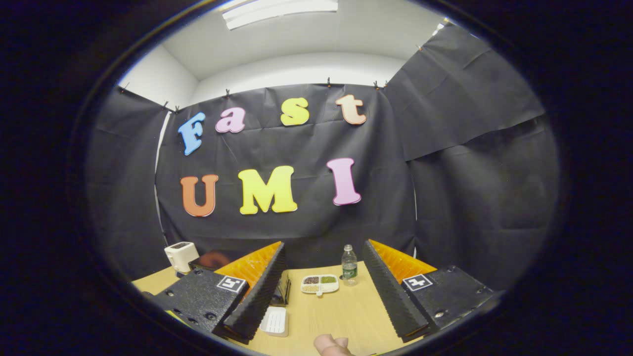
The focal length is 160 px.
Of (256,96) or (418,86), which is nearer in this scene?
(418,86)

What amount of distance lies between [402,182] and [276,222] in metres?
0.825

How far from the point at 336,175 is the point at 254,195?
50.2 centimetres

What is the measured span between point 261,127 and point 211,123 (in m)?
0.413

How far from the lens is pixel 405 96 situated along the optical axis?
0.793m

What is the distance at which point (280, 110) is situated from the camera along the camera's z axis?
971 millimetres

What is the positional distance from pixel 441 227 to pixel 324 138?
0.911 metres

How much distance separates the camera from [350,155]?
94.7 centimetres

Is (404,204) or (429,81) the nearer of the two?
(429,81)

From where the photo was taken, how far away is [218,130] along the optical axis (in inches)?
34.65

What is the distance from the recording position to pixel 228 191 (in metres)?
0.853

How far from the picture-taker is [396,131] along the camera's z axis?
0.975 m

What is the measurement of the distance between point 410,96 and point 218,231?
60.45 inches

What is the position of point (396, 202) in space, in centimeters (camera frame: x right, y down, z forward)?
(49.1, 15.4, 91.0)

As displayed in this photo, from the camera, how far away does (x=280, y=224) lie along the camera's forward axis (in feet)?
2.834

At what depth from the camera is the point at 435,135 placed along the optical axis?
0.637 metres

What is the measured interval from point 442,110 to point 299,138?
86.2cm

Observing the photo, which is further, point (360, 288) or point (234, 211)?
point (234, 211)

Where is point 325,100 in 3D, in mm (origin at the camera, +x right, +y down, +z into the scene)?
(46, -656, 1006)

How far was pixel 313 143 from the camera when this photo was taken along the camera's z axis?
3.158ft

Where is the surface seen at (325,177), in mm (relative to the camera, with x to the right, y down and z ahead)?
(37, -28, 930)
